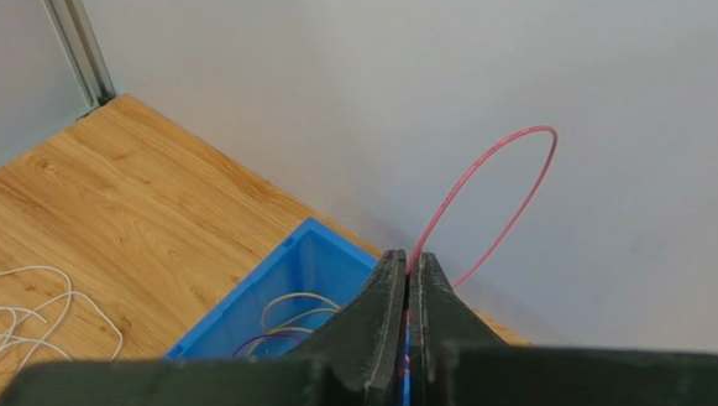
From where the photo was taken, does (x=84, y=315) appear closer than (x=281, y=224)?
Yes

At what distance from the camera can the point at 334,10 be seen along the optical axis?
449mm

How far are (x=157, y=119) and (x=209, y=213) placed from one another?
191 millimetres

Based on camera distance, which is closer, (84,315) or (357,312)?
(357,312)

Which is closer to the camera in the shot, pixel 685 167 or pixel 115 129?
pixel 685 167

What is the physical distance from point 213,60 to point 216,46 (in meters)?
0.025

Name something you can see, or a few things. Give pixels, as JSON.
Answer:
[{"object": "thin pink-red cable", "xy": [477, 164]}]

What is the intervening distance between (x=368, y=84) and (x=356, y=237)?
0.233m

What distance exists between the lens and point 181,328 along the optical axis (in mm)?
574

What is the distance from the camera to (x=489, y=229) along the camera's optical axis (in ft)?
1.652

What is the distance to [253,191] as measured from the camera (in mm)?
696

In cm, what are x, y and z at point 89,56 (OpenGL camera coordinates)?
(-36.9, 20.2, -76.3)

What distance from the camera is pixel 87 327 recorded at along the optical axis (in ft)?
1.868

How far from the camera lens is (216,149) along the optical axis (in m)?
0.738

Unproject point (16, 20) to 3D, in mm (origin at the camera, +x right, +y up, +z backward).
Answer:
(-416, 223, -683)

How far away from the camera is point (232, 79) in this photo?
0.609 m

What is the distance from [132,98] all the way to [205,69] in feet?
0.728

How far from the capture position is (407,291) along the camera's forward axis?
0.366 ft
